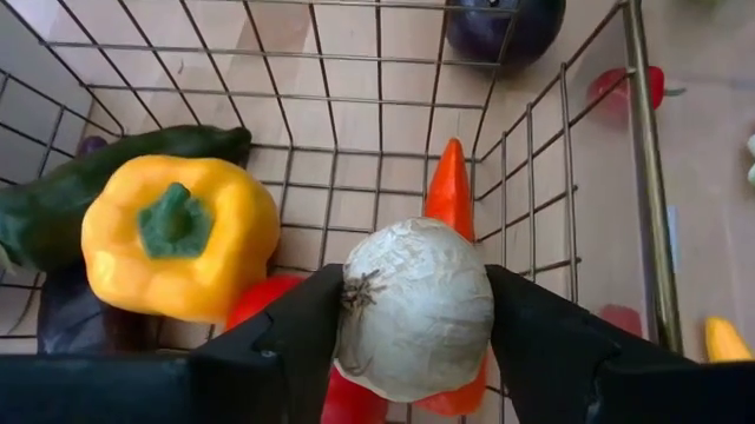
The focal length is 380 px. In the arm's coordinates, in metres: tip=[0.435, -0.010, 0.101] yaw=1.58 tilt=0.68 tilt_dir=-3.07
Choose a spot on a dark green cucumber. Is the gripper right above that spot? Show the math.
Dark green cucumber: pixel (71, 194)
Going straight down, the gripper lands at: (416, 282)
Gap right in the picture: about -0.152 m
Gap up in the picture: about 0.047 m
Picture right, in the arm's axes = (cos(yaw), sin(yaw)) = (cos(1.58), sin(1.58)) = (-0.009, 1.000)
Picture up, in the arm's axes = (-sin(yaw), cos(yaw)) = (-1.000, -0.009)
Move = gap right * picture right + gap up * picture up = -0.152 * (-0.009, 1.000) + 0.047 * (-1.000, -0.009) = (-0.046, -0.152) m
Goal = tip + move = (0.435, -0.010) + (-0.046, -0.152) = (0.389, -0.162) m
Length of the move = sqrt((-0.046)^2 + (-0.152)^2) = 0.159 m
Lined up (within 0.02 m)? 0.159 >= 0.02, so no
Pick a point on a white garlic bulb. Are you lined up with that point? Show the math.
White garlic bulb: pixel (413, 309)
Going straight down, the gripper lands at: (416, 282)
Gap right in the picture: about -0.001 m
Gap up in the picture: about -0.010 m
Picture right, in the arm's axes = (cos(yaw), sin(yaw)) = (cos(1.58), sin(1.58)) = (-0.009, 1.000)
Picture up, in the arm's axes = (-sin(yaw), cos(yaw)) = (-1.000, -0.009)
Move = gap right * picture right + gap up * picture up = -0.001 * (-0.009, 1.000) + (-0.010) * (-1.000, -0.009) = (0.010, -0.001) m
Goal = tip + move = (0.435, -0.010) + (0.010, -0.001) = (0.445, -0.011) m
Length of the move = sqrt(0.010^2 + (-0.001)^2) = 0.010 m
Lined up (within 0.02 m)? 0.010 < 0.02, so yes
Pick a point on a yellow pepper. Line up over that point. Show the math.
Yellow pepper: pixel (178, 237)
Going straight down, the gripper lands at: (416, 282)
Gap right in the picture: about -0.094 m
Gap up in the picture: about 0.025 m
Picture right, in the arm's axes = (cos(yaw), sin(yaw)) = (cos(1.58), sin(1.58)) = (-0.009, 1.000)
Picture up, in the arm's axes = (-sin(yaw), cos(yaw)) = (-1.000, -0.009)
Move = gap right * picture right + gap up * picture up = -0.094 * (-0.009, 1.000) + 0.025 * (-1.000, -0.009) = (-0.024, -0.094) m
Goal = tip + move = (0.435, -0.010) + (-0.024, -0.094) = (0.411, -0.104) m
Length of the move = sqrt((-0.024)^2 + (-0.094)^2) = 0.097 m
Lined up to begin with (within 0.02 m)? 0.097 >= 0.02, so no
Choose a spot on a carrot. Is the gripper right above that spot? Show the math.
Carrot: pixel (448, 194)
Going straight down, the gripper lands at: (416, 282)
Gap right in the picture: about 0.021 m
Gap up in the picture: about 0.055 m
Picture right, in the arm's axes = (cos(yaw), sin(yaw)) = (cos(1.58), sin(1.58)) = (-0.009, 1.000)
Picture up, in the arm's axes = (-sin(yaw), cos(yaw)) = (-1.000, -0.009)
Move = gap right * picture right + gap up * picture up = 0.021 * (-0.009, 1.000) + 0.055 * (-1.000, -0.009) = (-0.055, 0.021) m
Goal = tip + move = (0.435, -0.010) + (-0.055, 0.021) = (0.380, 0.011) m
Length of the move = sqrt((-0.055)^2 + 0.021^2) = 0.059 m
Lined up (within 0.02 m)? 0.059 >= 0.02, so no
